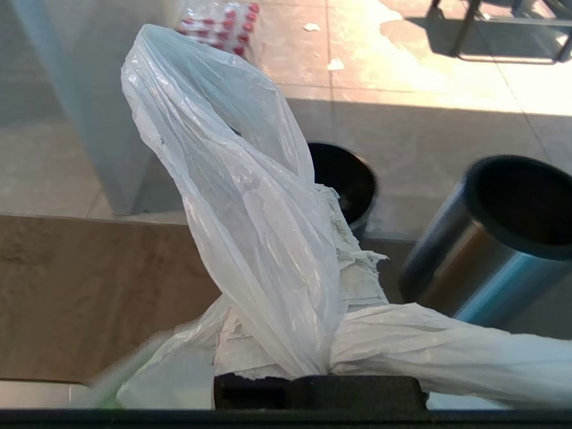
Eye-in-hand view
Point 361,18 is further than point 165,221 by how much, in millimetres? 735 mm
Estimate depth: the upright bin at 346,179. In millimetres, please. 693 mm
Calculate the distance from the upright bin at 346,179 to point 565,99. In millimetres, please. 1139 mm
Checking: how far is point 238,43 from my camera right now, in millimetres? 1061 mm
Depth estimate for point 554,41, please. In millimetres, please. 1625 mm
Compute the depth of point 565,99 in camera coordinates. In millimetres, please. 1368 mm
